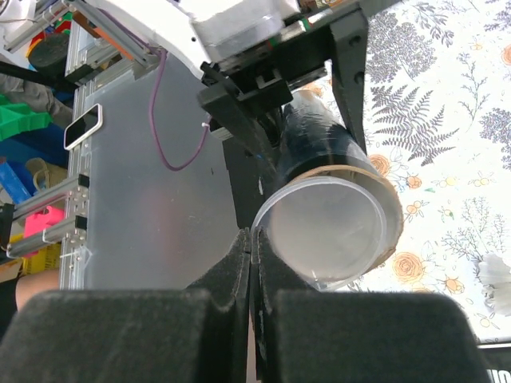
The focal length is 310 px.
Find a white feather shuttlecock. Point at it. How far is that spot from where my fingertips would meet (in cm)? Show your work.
Where the fingertips would meet: pixel (252, 235), depth ≈ 14.9 cm
White feather shuttlecock: pixel (493, 271), depth ≈ 35.3 cm
Forward = object depth - fingertip depth = 35.3 - 14.9 = 20.4 cm
Right of the fingertips ≈ 27.2 cm
Down from the fingertips ≈ 6.8 cm
Total distance = √(forward² + right² + down²) = √(20.4² + 27.2² + 6.8²) = 34.7 cm
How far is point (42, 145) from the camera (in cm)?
193.1
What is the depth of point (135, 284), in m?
0.60
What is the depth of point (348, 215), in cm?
16.1
